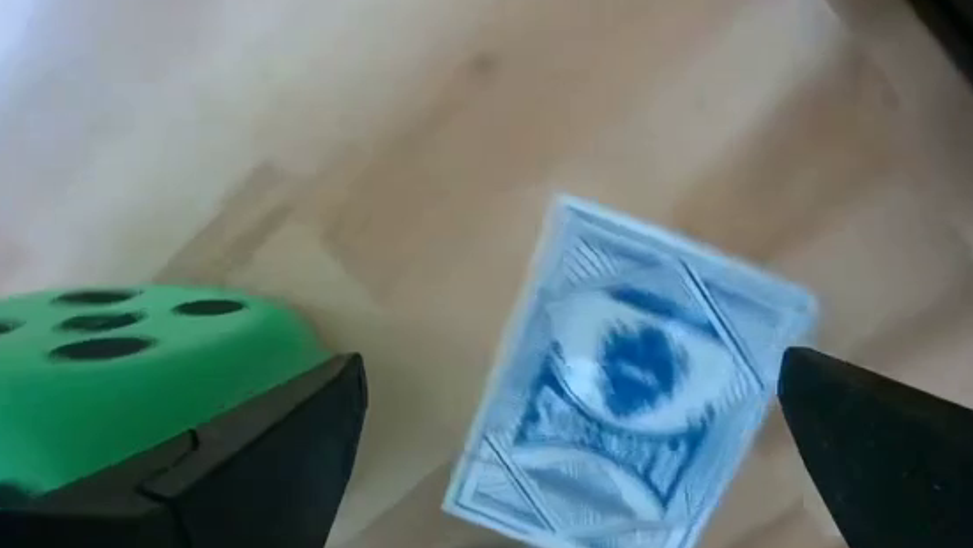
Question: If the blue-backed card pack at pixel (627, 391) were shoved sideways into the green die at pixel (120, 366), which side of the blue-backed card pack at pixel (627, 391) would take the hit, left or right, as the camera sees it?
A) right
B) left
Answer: B

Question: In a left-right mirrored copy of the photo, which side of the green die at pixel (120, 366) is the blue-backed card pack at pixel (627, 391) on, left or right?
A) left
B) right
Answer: A

